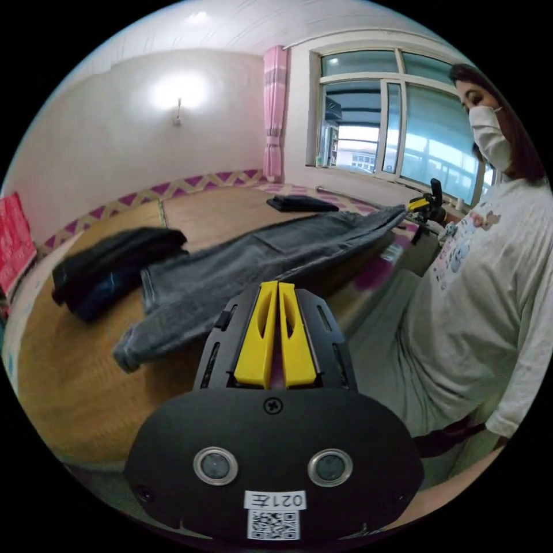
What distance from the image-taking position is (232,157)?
5.595 ft

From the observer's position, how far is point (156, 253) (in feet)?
1.24

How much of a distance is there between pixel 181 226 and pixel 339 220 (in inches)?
31.09

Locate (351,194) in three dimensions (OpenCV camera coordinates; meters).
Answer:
(0.731, -0.866, 1.408)

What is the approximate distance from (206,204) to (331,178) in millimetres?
1298

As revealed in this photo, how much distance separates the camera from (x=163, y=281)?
34.4 centimetres

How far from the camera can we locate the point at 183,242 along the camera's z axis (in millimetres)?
470

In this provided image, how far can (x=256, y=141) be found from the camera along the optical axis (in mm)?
1715

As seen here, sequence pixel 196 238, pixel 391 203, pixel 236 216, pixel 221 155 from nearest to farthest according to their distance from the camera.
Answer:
pixel 196 238
pixel 236 216
pixel 391 203
pixel 221 155

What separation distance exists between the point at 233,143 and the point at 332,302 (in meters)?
2.29

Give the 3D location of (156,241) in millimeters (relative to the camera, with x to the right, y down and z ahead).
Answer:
(-356, -115, 385)

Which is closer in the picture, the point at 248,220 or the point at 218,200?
the point at 248,220

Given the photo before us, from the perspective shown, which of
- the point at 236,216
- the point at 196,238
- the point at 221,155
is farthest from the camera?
the point at 221,155

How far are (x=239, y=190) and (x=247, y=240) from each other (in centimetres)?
126.6

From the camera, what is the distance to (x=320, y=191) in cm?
158.1

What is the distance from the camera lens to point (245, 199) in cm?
112.1

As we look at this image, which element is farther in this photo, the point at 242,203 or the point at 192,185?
the point at 192,185

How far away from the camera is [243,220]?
29.12 inches

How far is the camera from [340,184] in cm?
144.9

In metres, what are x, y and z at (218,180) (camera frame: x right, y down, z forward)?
(-0.785, -1.314, 1.791)

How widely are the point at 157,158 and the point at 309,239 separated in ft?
6.43

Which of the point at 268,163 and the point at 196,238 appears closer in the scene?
the point at 196,238

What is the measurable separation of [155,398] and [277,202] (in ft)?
3.22
